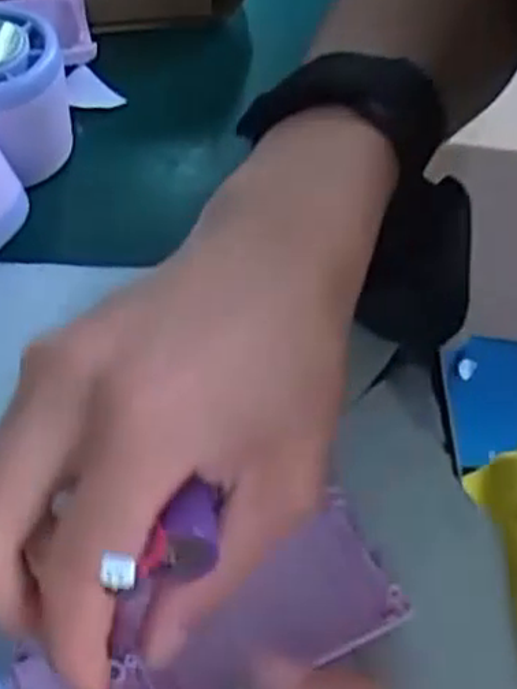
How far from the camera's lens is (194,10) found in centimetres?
43.1

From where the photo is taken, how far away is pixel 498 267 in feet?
3.62

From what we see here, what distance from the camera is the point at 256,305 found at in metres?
0.23

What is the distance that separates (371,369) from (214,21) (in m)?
0.20

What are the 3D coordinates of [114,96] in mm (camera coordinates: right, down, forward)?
(-66, -113, 404)

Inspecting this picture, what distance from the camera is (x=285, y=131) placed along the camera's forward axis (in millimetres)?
286

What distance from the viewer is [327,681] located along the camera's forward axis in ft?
0.68

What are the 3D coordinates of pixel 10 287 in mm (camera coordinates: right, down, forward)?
(-92, -21, 325)

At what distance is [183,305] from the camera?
0.22 m

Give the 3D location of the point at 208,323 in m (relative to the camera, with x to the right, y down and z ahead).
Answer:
(-0.013, -0.005, 0.220)

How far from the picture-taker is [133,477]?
7.80 inches

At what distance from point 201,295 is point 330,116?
0.291ft

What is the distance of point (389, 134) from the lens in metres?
0.28

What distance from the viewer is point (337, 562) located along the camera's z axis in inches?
10.71

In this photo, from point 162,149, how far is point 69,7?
0.284 feet

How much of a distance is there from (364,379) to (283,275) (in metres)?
0.09

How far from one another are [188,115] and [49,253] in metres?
0.11

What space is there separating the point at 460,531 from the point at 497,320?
36.63 inches
